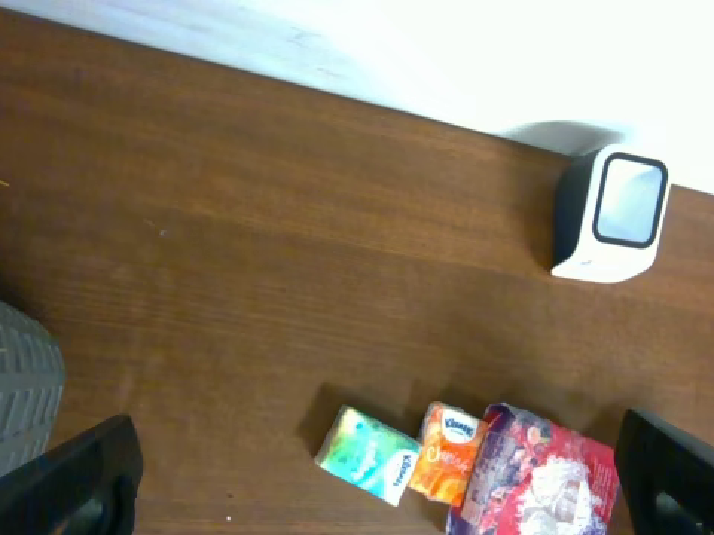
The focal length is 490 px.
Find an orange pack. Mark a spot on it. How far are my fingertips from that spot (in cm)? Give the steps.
Where the fingertips would meet: at (377, 439), depth ~ 9.5 cm
Orange pack: at (451, 433), depth ~ 42.2 cm
Forward = object depth - fingertip depth = 42.2 - 9.5 = 32.7 cm
Right of the fingertips ~ 6.1 cm
Down from the fingertips ~ 11.0 cm
Distance = sqrt(forward**2 + right**2 + down**2) = sqrt(32.7**2 + 6.1**2 + 11.0**2) = 35.0 cm
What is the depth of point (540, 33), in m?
0.375
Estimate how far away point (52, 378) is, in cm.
34.0
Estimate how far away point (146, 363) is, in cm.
39.1
